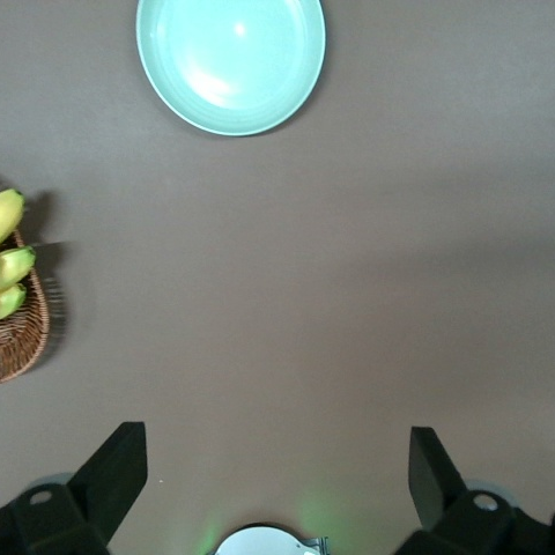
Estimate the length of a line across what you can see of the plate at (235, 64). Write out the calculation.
Real size ≈ 19.0 cm
Edges: (143, 67), (320, 67)
Size in pixels = 320 - 143 = 177 px
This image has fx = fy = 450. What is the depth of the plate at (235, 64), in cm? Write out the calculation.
Depth = focal length * real size / size in pixels = 450 * 19.0 / 177 = 48.3 cm
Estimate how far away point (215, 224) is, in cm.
55.3
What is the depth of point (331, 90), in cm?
51.5
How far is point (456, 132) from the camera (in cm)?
53.5
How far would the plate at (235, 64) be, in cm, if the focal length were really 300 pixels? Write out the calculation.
Depth = focal length * real size / size in pixels = 300 * 19.0 / 177 = 32.2 cm
